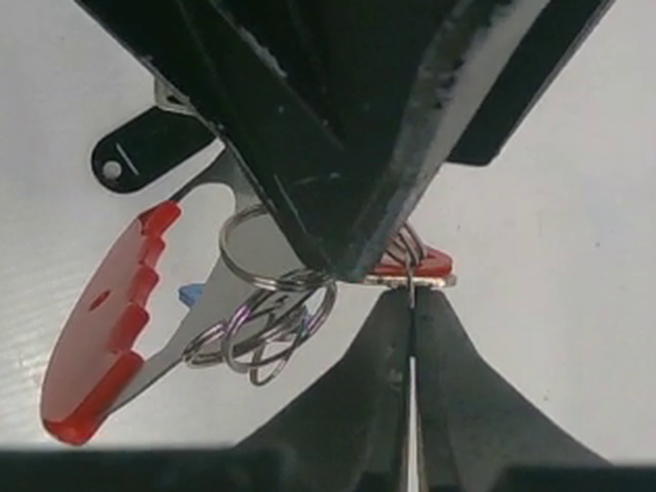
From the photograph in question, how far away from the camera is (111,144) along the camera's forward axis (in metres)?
0.29

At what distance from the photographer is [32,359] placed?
29.0 cm

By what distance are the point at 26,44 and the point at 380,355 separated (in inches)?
8.32

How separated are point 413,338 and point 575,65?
0.28m

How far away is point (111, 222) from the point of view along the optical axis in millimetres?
292

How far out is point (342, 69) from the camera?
8.9 cm

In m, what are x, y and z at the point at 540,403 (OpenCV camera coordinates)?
(0.101, 0.074, 0.379)

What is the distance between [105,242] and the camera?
29.3 cm

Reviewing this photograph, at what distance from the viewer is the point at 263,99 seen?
0.338ft

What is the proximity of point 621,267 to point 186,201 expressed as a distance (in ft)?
0.71

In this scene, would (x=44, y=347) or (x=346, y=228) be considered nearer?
(x=346, y=228)

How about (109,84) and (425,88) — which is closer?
(425,88)

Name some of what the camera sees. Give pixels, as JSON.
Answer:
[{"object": "red curved clip", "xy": [109, 326]}]

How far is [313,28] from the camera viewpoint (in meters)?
0.09

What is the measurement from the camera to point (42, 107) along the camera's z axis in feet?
0.92

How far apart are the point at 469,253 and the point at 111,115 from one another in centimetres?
15.8

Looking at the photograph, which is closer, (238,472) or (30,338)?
(238,472)

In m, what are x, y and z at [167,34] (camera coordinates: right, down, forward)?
(-0.019, -0.025, 0.099)
